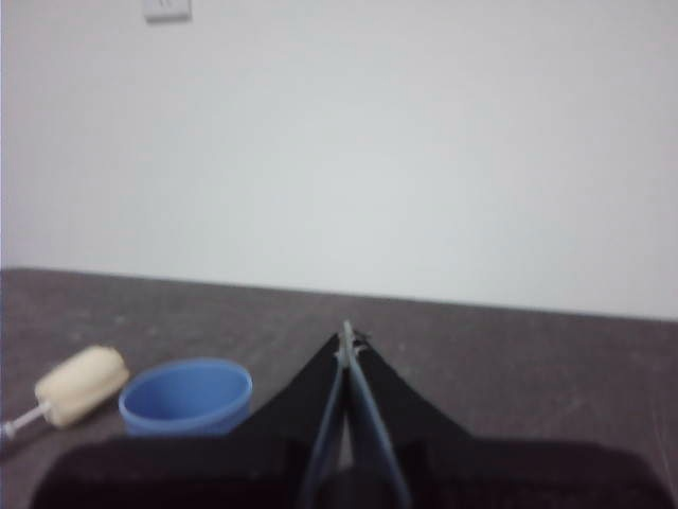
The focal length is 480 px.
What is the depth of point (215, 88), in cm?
77.7
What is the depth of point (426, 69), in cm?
69.7
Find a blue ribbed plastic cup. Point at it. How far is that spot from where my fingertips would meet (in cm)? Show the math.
Where the fingertips would meet: pixel (347, 345), depth: about 13.4 cm
Blue ribbed plastic cup: pixel (194, 397), depth: about 36.4 cm
Ahead = object depth - fingertip depth = 36.4 - 13.4 = 23.0 cm
Right of the fingertips: about -11.6 cm
Down from the fingertips: about 8.4 cm
Straight-line distance = sqrt(ahead^2 + right^2 + down^2) = sqrt(23.0^2 + (-11.6)^2 + 8.4^2) = 27.1 cm
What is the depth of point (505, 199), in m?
0.714
